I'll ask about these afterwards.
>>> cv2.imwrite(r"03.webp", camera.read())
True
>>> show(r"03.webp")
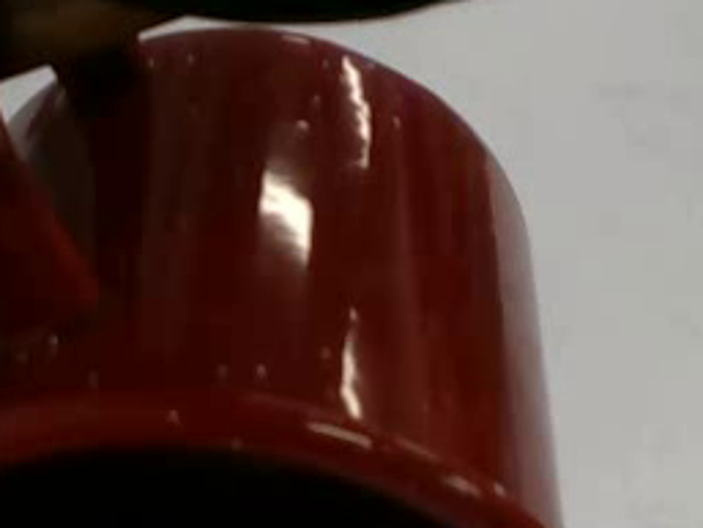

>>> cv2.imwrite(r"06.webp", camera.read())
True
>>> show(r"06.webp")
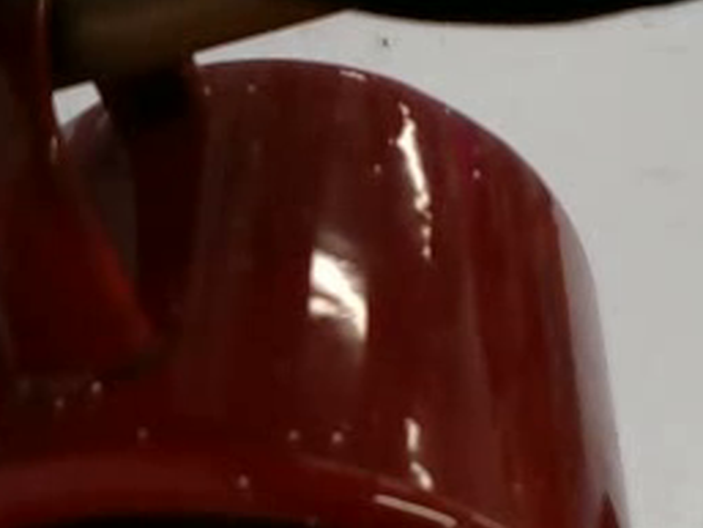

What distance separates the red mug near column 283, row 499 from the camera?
Approx. 0.146 metres.
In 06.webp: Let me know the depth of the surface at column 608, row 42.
Approx. 0.466 metres.
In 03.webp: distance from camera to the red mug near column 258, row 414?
Approx. 0.170 metres.
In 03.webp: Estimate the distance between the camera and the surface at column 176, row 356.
Approx. 0.175 metres.
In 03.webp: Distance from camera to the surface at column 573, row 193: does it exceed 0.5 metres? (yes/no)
No.
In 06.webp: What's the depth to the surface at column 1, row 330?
Approx. 0.160 metres.
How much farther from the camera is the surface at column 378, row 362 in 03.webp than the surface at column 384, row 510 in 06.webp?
0.035 metres.
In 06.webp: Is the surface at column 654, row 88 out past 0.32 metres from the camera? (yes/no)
Yes.
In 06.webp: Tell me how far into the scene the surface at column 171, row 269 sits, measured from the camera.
Approx. 0.169 metres.
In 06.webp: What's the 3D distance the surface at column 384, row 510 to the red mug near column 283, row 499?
Approx. 0.009 metres.
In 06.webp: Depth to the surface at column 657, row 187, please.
Approx. 0.417 metres.
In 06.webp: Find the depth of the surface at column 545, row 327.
Approx. 0.188 metres.
